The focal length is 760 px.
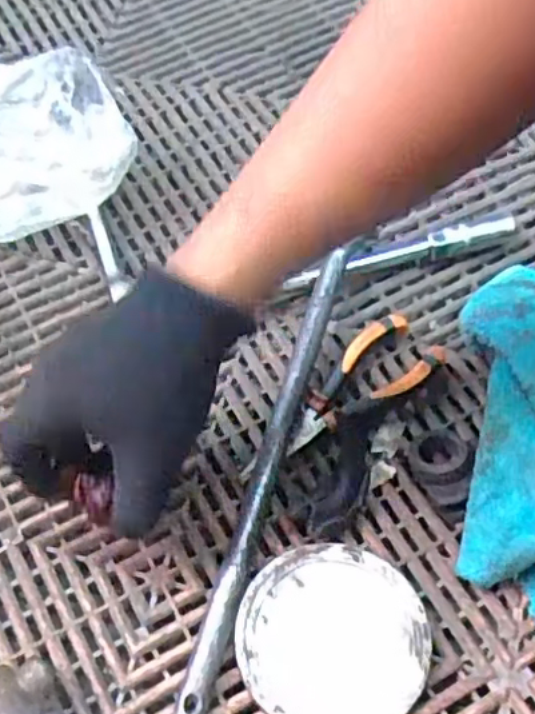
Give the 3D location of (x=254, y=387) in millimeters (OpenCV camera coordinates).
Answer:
(-9, 21, 504)

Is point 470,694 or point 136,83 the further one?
point 136,83

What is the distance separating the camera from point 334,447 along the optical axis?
477 mm

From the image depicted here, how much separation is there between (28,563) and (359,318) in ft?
0.889

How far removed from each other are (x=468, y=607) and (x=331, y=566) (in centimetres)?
8.3

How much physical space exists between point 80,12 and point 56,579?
512 mm

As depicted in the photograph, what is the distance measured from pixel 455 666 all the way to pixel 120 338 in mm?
253

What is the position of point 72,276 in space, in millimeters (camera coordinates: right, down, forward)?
(-140, -57, 550)

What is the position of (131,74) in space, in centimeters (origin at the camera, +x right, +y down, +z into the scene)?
(-11.4, -23.4, 65.6)

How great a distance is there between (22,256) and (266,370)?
0.201m

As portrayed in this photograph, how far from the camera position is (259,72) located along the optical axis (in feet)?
2.151

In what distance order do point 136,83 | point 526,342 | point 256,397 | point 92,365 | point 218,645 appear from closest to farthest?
point 92,365
point 218,645
point 526,342
point 256,397
point 136,83

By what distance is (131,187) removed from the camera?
588 millimetres

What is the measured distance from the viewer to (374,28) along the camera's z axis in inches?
12.28

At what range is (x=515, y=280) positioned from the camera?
1.663 feet

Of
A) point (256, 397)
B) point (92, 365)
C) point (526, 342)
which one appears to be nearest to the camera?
point (92, 365)

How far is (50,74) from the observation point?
0.542 metres

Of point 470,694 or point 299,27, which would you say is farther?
point 299,27

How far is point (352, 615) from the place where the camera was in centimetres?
41.1

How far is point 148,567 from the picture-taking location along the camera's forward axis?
1.435 ft

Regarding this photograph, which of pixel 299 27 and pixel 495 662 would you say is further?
pixel 299 27

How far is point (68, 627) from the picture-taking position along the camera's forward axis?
41.4cm

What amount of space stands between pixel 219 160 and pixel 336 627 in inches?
14.48
